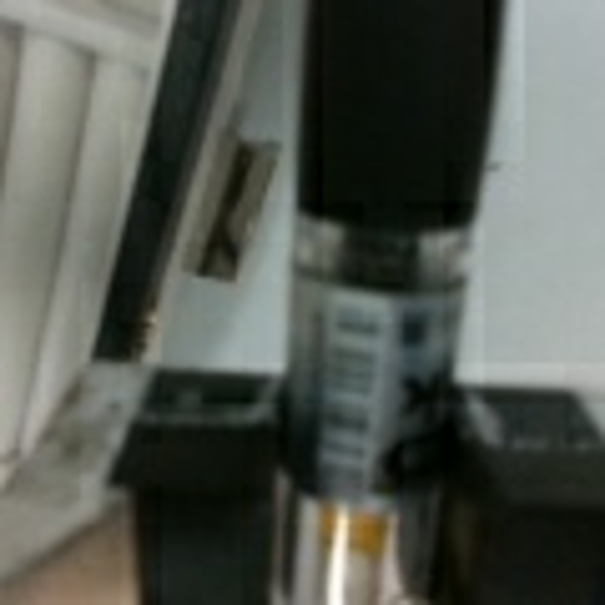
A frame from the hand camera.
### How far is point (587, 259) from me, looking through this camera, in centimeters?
23.0

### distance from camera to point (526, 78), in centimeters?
20.7

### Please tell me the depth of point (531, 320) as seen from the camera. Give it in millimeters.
239

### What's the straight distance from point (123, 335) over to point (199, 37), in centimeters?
4.5

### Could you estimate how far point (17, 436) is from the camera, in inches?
5.7

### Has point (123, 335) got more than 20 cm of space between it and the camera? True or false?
False.

